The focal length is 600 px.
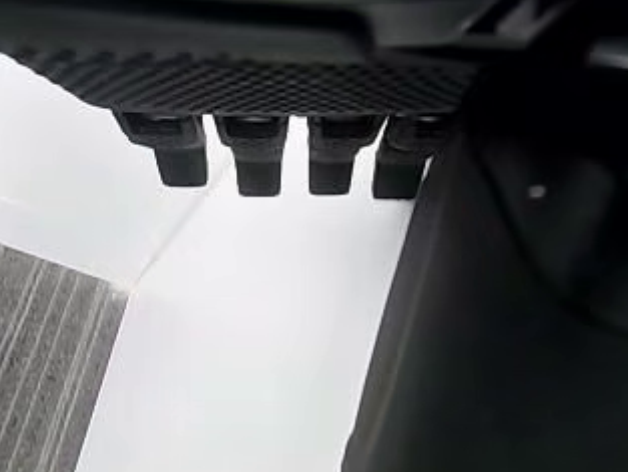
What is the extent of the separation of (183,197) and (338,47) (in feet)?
1.544

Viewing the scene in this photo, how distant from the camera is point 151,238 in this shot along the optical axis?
572 mm

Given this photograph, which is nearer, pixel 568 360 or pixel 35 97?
pixel 568 360

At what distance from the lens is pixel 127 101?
0.259ft

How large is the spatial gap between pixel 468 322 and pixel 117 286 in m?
0.653

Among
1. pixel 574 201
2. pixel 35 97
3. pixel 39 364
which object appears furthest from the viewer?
pixel 39 364

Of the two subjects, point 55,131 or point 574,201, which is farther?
point 55,131

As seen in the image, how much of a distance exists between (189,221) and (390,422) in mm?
480

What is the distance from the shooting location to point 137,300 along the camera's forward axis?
1.965ft

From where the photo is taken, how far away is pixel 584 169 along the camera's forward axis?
4.6cm

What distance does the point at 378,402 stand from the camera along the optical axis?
0.199 feet

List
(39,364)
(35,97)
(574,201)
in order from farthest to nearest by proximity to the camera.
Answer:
(39,364) → (35,97) → (574,201)

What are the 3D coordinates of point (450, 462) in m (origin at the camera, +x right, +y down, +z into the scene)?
(0.012, 0.021, 0.054)

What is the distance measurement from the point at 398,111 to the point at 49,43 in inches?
1.57

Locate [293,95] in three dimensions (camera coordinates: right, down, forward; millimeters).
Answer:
(-3, -17, 72)

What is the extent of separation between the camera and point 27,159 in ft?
1.631

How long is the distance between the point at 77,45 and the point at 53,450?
0.592 metres

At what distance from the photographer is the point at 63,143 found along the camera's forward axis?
1.552ft

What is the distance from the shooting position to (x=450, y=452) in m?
0.053

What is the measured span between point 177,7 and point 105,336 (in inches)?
24.73

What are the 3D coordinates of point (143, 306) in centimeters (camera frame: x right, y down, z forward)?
(-16.6, 6.8, 56.7)

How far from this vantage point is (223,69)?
66 millimetres

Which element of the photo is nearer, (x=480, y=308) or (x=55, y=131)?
(x=480, y=308)
